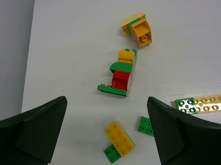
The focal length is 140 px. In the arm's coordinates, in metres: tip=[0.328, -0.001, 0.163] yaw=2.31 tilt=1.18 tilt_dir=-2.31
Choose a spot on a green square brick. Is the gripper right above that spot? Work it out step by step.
Green square brick: pixel (147, 125)
Going straight down, the gripper lands at: (126, 111)
Gap right in the image ≈ 0.043 m
Gap up in the image ≈ -0.031 m
Image right, in the arm's axes = (cos(yaw), sin(yaw)) = (cos(2.31), sin(2.31)) = (-0.674, 0.739)
Image up, in the arm's axes = (-sin(yaw), cos(yaw)) = (-0.739, -0.674)
Move = gap right * image right + gap up * image up = 0.043 * (-0.674, 0.739) + (-0.031) * (-0.739, -0.674) = (-0.006, 0.053) m
Target = tip + move = (0.328, -0.001) + (-0.006, 0.053) = (0.322, 0.052) m
Distance to move = sqrt((-0.006)^2 + 0.053^2) = 0.053 m
Lined up (within 0.02 m)? 0.053 >= 0.02, so no
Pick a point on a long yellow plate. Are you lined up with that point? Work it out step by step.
Long yellow plate: pixel (209, 103)
Going straight down, the gripper lands at: (126, 111)
Gap right in the image ≈ 0.167 m
Gap up in the image ≈ 0.009 m
Image right, in the arm's axes = (cos(yaw), sin(yaw)) = (cos(2.31), sin(2.31)) = (-0.674, 0.739)
Image up, in the arm's axes = (-sin(yaw), cos(yaw)) = (-0.739, -0.674)
Move = gap right * image right + gap up * image up = 0.167 * (-0.674, 0.739) + 0.009 * (-0.739, -0.674) = (-0.119, 0.117) m
Target = tip + move = (0.328, -0.001) + (-0.119, 0.117) = (0.209, 0.116) m
Distance to move = sqrt((-0.119)^2 + 0.117^2) = 0.167 m
Lined up (within 0.02 m)? 0.167 >= 0.02, so no
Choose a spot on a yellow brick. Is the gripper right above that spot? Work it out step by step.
Yellow brick: pixel (120, 138)
Going straight down, the gripper lands at: (126, 111)
Gap right in the image ≈ -0.011 m
Gap up in the image ≈ -0.056 m
Image right, in the arm's axes = (cos(yaw), sin(yaw)) = (cos(2.31), sin(2.31)) = (-0.674, 0.739)
Image up, in the arm's axes = (-sin(yaw), cos(yaw)) = (-0.739, -0.674)
Move = gap right * image right + gap up * image up = -0.011 * (-0.674, 0.739) + (-0.056) * (-0.739, -0.674) = (0.049, 0.030) m
Target = tip + move = (0.328, -0.001) + (0.049, 0.030) = (0.377, 0.029) m
Distance to move = sqrt(0.049^2 + 0.030^2) = 0.057 m
Lined up (within 0.02 m)? 0.057 >= 0.02, so no
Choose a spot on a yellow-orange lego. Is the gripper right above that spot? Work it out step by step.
Yellow-orange lego: pixel (138, 29)
Going straight down, the gripper lands at: (126, 111)
Gap right in the image ≈ 0.041 m
Gap up in the image ≈ 0.172 m
Image right, in the arm's axes = (cos(yaw), sin(yaw)) = (cos(2.31), sin(2.31)) = (-0.674, 0.739)
Image up, in the arm's axes = (-sin(yaw), cos(yaw)) = (-0.739, -0.674)
Move = gap right * image right + gap up * image up = 0.041 * (-0.674, 0.739) + 0.172 * (-0.739, -0.674) = (-0.155, -0.086) m
Target = tip + move = (0.328, -0.001) + (-0.155, -0.086) = (0.173, -0.087) m
Distance to move = sqrt((-0.155)^2 + (-0.086)^2) = 0.177 m
Lined up (within 0.02 m)? 0.177 >= 0.02, so no
